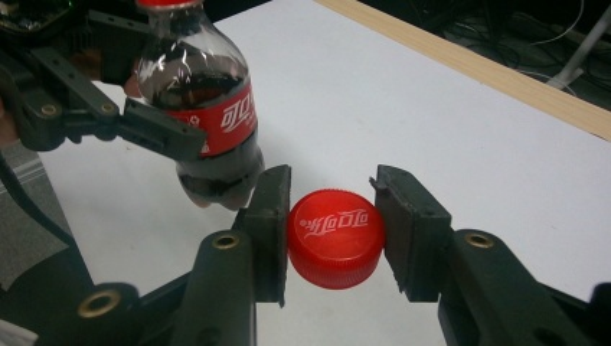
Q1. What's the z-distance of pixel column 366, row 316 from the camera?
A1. Around 24.4 cm.

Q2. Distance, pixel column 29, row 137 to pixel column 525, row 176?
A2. About 40.2 cm apart.

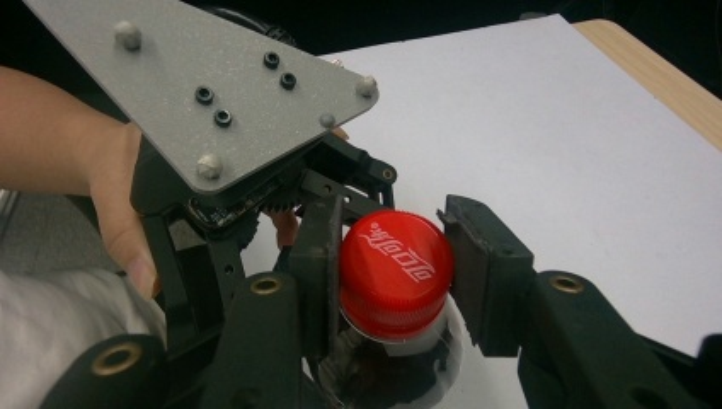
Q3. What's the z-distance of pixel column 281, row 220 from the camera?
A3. Around 20.5 cm.

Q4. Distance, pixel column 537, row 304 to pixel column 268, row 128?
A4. About 7.4 cm apart.

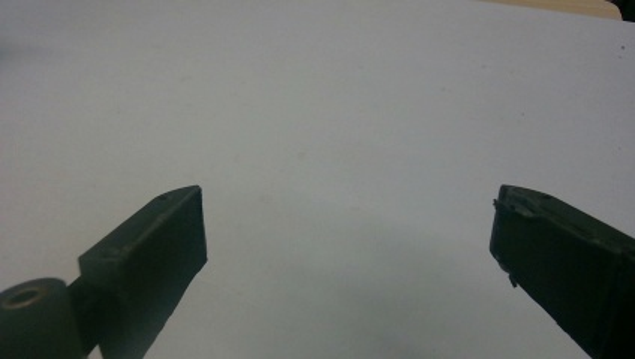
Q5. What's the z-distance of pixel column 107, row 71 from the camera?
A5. Around 32.9 cm.

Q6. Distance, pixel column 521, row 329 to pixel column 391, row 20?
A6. About 31.1 cm apart.

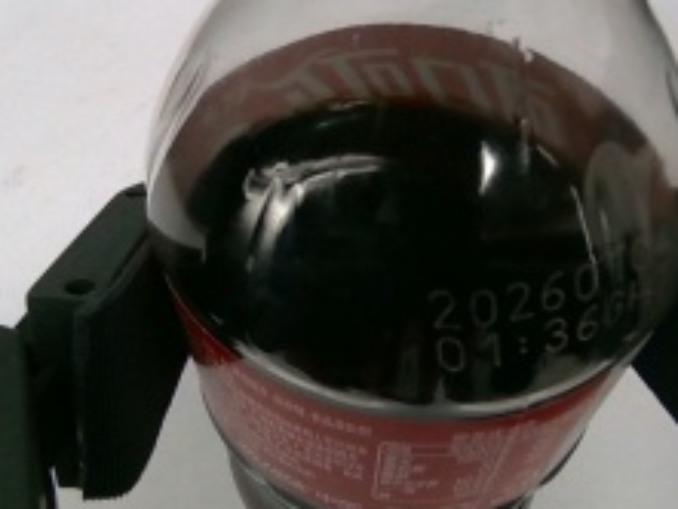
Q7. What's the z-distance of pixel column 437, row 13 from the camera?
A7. Around 6.5 cm.

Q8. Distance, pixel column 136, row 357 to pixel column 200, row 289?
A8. About 1.6 cm apart.

